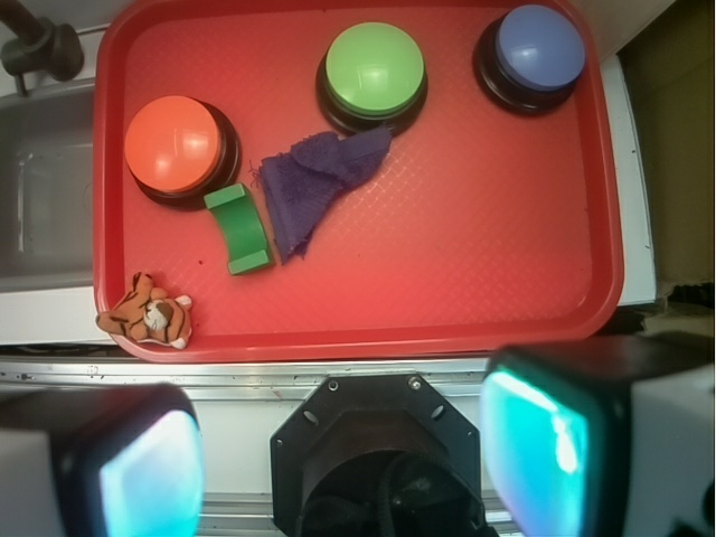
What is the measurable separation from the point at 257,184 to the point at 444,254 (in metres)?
0.154

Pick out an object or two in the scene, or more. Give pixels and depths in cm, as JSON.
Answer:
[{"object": "orange button", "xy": [177, 147], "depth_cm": 25.1}, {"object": "blue-purple button", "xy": [537, 50], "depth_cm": 26.6}, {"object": "green button", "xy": [375, 73], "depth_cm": 25.6}, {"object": "purple cloth", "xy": [314, 185], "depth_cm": 26.8}, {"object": "red tray", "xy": [470, 270], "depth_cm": 28.7}, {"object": "green block", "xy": [241, 227], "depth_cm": 27.1}]

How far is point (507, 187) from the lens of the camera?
291 mm

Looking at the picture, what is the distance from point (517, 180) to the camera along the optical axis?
0.291 metres

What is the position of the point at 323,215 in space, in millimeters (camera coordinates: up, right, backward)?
(45, -13, -285)

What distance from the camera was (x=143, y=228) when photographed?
0.283 metres

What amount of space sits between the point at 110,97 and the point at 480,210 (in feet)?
1.002

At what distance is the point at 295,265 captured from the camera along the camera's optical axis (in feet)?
0.933

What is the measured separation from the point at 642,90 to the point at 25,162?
53.1 centimetres

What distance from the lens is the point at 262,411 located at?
10.93 inches

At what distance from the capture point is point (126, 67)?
28.9 cm

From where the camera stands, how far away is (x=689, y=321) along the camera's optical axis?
0.281 meters

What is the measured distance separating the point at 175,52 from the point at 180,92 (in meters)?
0.037

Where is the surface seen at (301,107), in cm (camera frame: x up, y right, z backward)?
(13.2, -3.1, -28.9)

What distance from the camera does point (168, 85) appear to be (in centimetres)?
28.9
